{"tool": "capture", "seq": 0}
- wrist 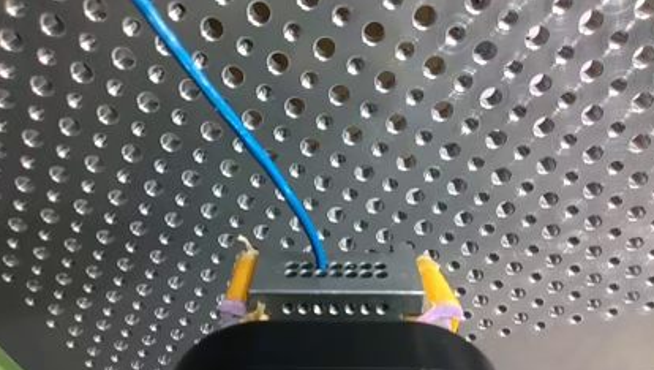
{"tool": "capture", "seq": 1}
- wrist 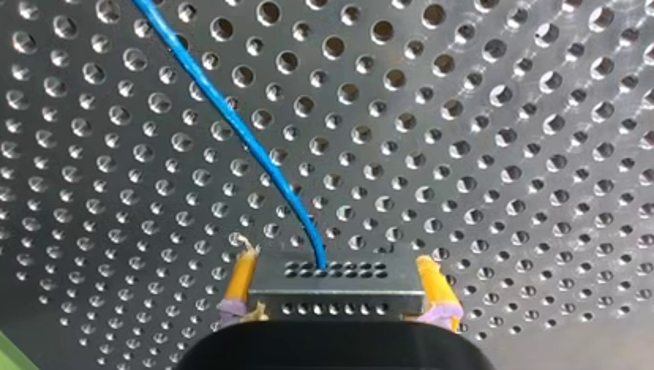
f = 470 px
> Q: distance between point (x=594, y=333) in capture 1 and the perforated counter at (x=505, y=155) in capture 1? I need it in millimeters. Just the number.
140
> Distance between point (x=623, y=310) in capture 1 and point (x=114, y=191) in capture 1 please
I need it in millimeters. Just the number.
283
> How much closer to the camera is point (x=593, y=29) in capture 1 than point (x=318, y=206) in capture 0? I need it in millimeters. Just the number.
56
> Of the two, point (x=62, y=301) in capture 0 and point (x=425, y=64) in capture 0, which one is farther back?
point (x=62, y=301) in capture 0
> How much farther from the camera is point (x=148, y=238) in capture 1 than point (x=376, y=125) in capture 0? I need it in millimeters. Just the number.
43
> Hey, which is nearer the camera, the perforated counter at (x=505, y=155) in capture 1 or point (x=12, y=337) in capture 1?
perforated counter at (x=505, y=155) in capture 1
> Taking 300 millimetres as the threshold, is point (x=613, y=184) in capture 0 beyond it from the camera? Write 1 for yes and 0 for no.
0
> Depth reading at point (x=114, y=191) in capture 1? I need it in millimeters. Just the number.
235
